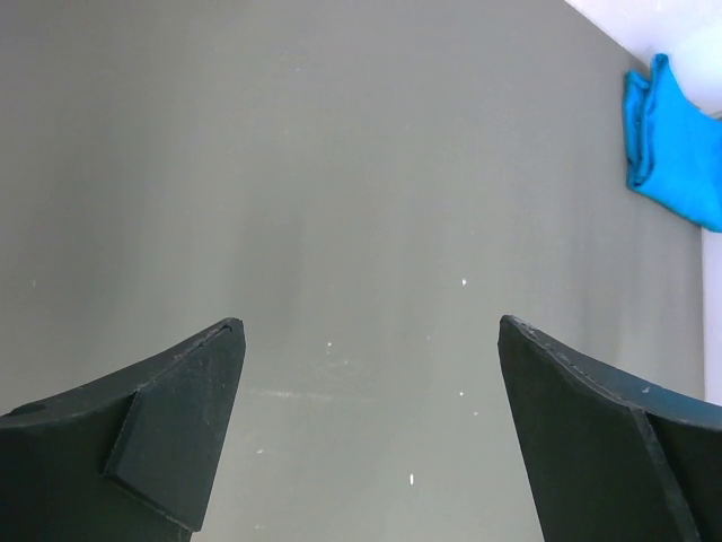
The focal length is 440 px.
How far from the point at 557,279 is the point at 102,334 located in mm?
452

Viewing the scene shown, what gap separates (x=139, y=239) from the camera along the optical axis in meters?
0.286

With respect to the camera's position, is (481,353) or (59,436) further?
(481,353)

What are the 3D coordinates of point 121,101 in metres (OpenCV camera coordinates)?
(-0.162, -0.112, 0.287)

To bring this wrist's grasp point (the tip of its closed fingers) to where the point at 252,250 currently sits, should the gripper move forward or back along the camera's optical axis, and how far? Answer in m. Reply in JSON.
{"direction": "forward", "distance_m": 0.175}

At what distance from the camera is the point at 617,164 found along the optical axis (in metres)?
0.597

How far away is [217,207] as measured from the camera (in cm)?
31.4

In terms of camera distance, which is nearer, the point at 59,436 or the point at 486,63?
the point at 59,436

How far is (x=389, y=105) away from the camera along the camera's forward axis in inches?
15.83

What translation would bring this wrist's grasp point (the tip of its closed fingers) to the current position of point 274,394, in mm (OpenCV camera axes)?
(-69, 71, 175)

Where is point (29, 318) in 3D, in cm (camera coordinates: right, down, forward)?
(-19.5, 2.7, 25.3)

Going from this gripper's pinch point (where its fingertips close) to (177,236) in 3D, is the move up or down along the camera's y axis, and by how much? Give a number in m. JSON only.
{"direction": "up", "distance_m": 0.043}

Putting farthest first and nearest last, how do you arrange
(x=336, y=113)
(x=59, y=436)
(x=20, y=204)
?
1. (x=336, y=113)
2. (x=20, y=204)
3. (x=59, y=436)

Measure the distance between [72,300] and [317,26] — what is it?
0.283 metres

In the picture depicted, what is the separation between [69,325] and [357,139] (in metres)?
0.254

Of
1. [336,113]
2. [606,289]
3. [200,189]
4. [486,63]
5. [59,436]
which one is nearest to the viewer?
[59,436]

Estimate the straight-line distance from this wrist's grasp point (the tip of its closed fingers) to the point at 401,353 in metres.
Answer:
0.243

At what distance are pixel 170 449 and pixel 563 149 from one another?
1.820ft

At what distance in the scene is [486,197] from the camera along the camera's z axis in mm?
457

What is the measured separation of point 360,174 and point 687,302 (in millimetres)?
590

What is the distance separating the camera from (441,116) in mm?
434

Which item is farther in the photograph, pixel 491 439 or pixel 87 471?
pixel 491 439

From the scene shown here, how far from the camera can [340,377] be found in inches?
13.86

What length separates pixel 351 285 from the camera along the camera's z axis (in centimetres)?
36.5

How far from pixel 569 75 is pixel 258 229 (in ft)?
1.514

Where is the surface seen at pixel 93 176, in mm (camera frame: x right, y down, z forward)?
(-173, -60, 275)

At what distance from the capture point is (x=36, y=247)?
25.7 centimetres
